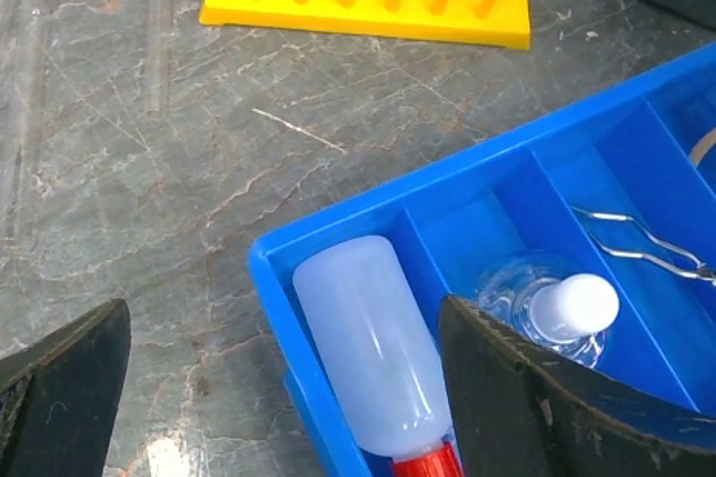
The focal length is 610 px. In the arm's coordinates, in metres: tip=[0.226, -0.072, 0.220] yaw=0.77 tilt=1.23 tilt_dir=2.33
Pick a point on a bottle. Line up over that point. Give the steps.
Bottle: pixel (379, 356)
Going straight down, the gripper lands at: (274, 398)
Error right in the picture ~ 0.051 m
Error up in the picture ~ 0.014 m
Picture right, in the arm's axes = (cos(yaw), sin(yaw)) = (cos(0.77), sin(0.77)) = (0.718, 0.696)
Picture up, in the arm's axes = (-sin(yaw), cos(yaw)) = (-0.696, 0.718)
Move = error right * picture right + error up * picture up = 0.051 * (0.718, 0.696) + 0.014 * (-0.696, 0.718) = (0.027, 0.046) m
New position = tip + move = (0.226, -0.072) + (0.027, 0.046) = (0.253, -0.026) m
Length of the move = sqrt(0.027**2 + 0.046**2) = 0.053 m
Already lined up (within 0.02 m)? 0.053 >= 0.02, so no
